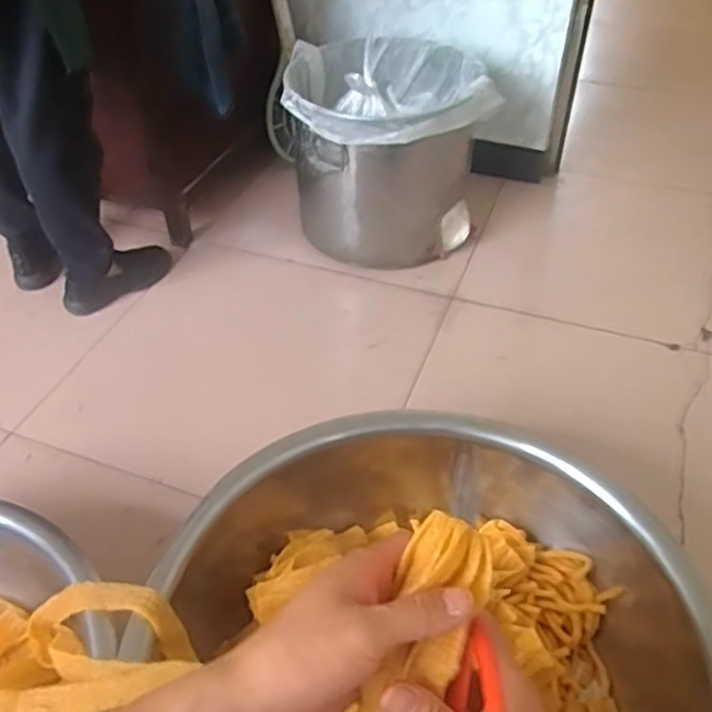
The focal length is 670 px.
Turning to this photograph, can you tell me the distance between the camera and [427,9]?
61.40 inches

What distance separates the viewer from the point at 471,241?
155.1 cm

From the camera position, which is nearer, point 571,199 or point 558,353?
point 558,353

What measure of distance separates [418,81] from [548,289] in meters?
0.564

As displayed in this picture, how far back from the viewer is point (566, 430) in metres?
1.179

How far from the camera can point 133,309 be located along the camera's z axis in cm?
139.0

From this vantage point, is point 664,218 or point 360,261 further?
point 664,218

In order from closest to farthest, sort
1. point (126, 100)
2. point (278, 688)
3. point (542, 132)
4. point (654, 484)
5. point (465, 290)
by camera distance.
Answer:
point (278, 688) < point (654, 484) < point (126, 100) < point (465, 290) < point (542, 132)

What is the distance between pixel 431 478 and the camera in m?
1.001

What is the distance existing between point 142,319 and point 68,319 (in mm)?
146

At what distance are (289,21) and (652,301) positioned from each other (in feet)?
3.505

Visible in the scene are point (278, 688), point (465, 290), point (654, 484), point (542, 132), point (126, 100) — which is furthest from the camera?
point (542, 132)

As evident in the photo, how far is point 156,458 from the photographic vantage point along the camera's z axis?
3.632ft

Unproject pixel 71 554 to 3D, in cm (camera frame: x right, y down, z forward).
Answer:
(-34.0, 23.7, 80.2)

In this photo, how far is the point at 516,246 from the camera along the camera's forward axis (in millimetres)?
1573

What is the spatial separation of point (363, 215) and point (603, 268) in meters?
0.573

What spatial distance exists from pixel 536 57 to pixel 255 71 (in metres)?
0.668

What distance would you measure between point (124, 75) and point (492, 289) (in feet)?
2.764

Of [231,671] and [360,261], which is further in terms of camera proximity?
[360,261]

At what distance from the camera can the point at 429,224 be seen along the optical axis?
1425 millimetres

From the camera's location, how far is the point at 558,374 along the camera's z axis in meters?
1.258

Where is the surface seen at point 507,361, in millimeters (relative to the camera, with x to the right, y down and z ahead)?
(287, 10, 1278)

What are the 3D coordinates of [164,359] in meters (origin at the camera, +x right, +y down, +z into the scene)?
(-0.363, 0.007, 1.274)
